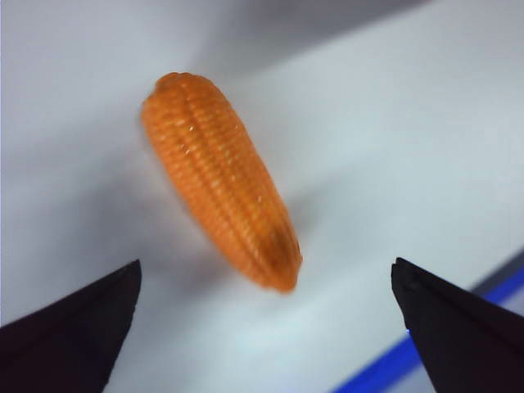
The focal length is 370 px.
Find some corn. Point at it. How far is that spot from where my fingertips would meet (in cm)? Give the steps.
Where the fingertips would meet: pixel (268, 272), depth ~ 13.3 cm
Corn: pixel (219, 179), depth ~ 18.7 cm
Forward = object depth - fingertip depth = 18.7 - 13.3 = 5.4 cm
Right of the fingertips ~ -2.4 cm
Down from the fingertips ~ -3.6 cm
Straight-line distance = sqrt(forward**2 + right**2 + down**2) = sqrt(5.4**2 + (-2.4)**2 + (-3.6)**2) = 6.9 cm
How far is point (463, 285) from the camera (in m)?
0.26
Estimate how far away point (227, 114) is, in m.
0.20
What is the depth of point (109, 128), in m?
0.24
